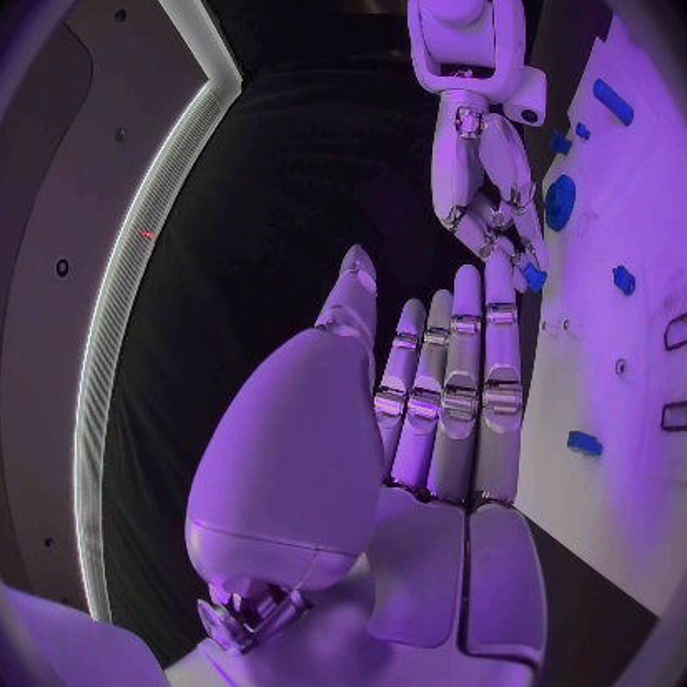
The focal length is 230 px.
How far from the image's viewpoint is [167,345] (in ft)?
2.576

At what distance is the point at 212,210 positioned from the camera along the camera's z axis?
0.848m

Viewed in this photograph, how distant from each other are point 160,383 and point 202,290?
0.371 m

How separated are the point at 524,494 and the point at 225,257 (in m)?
0.947

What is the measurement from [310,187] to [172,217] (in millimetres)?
853

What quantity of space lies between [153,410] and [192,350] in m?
0.323

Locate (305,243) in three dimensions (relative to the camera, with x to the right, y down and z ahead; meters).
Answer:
(-0.119, -0.249, 0.679)

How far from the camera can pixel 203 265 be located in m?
0.796

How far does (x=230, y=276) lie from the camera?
2.431 ft

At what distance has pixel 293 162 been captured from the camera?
0.765 m

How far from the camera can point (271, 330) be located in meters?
0.658

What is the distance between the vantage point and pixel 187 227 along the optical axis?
886 millimetres

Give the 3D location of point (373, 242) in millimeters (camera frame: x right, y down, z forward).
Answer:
(85, -232, 622)

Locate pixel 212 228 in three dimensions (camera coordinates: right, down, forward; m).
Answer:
(-0.553, -0.391, 0.823)

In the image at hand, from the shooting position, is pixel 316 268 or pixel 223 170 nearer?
pixel 316 268

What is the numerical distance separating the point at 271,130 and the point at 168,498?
1352 millimetres

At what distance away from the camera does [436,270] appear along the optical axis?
0.563m

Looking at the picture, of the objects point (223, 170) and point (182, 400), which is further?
point (223, 170)

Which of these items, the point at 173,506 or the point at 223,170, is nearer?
the point at 173,506

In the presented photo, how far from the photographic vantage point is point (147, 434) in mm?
745

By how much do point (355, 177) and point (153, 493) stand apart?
128.7 centimetres
